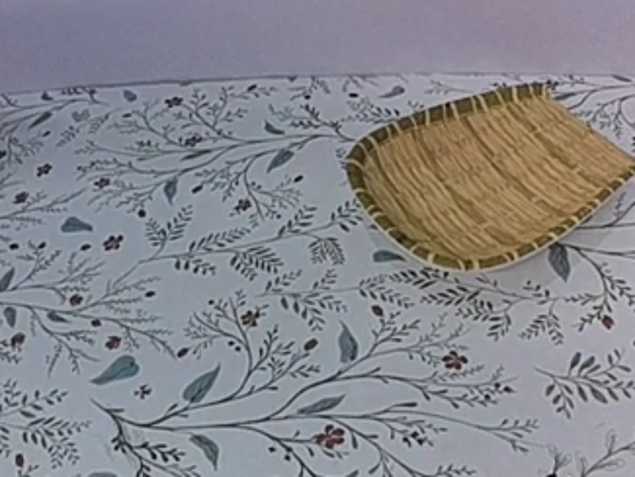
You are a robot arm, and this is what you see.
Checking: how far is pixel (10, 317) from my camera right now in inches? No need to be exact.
approx. 18 inches
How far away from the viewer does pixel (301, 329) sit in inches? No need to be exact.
approx. 17 inches
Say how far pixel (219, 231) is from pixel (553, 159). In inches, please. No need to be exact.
approx. 10 inches
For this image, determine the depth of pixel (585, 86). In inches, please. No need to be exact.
approx. 23 inches
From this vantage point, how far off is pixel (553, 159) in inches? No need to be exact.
approx. 20 inches
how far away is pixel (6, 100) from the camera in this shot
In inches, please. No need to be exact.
approx. 27 inches
